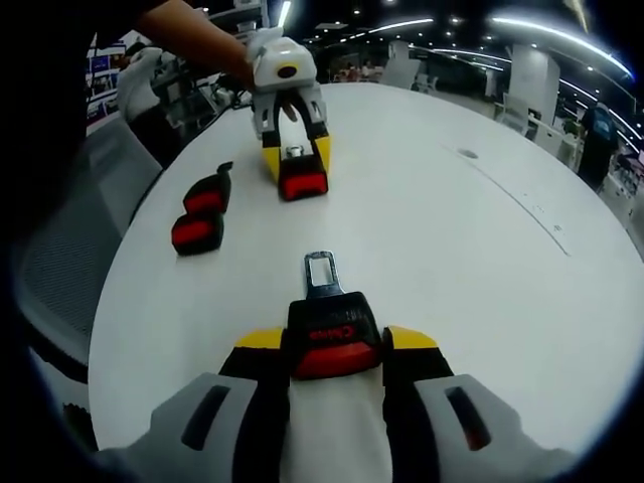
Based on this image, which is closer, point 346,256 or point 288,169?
point 346,256

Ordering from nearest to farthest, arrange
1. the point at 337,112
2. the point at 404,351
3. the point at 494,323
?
1. the point at 404,351
2. the point at 494,323
3. the point at 337,112

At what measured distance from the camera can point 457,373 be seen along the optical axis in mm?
98

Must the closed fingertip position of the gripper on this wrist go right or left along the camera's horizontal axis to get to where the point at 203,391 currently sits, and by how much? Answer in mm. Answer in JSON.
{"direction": "left", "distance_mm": 45}

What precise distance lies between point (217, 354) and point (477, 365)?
0.177 meters

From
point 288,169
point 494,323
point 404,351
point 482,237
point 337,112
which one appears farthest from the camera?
point 337,112

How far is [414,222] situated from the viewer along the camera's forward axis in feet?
0.653

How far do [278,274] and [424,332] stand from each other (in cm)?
11.8

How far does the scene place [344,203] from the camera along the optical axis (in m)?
0.227

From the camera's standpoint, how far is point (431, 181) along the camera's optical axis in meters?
0.255

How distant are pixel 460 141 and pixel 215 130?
735mm

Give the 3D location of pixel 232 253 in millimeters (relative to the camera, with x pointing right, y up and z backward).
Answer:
(-89, -12, -185)

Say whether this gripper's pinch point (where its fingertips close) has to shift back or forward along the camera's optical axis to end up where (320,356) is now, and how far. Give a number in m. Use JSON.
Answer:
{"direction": "back", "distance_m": 0.031}

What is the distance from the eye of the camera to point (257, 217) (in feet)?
0.722

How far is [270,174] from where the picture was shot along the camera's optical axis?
0.955 ft

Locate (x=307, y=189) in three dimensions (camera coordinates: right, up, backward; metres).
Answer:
(-0.023, 0.054, -0.226)

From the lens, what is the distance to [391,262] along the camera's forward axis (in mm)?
167

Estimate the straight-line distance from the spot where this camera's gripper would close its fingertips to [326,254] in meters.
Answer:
0.069

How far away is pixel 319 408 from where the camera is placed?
9.4 centimetres

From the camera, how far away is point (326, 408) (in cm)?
9.4

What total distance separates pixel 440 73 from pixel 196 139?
5.869m

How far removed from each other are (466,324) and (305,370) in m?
0.114

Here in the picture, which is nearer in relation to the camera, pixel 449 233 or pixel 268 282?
pixel 268 282

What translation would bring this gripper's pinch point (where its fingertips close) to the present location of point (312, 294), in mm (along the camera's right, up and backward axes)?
(-15, 24, -18)

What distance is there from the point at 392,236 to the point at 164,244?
0.256m

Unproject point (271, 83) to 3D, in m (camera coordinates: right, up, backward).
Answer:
(-0.065, 0.178, -0.189)

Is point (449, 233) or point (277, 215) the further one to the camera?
point (277, 215)
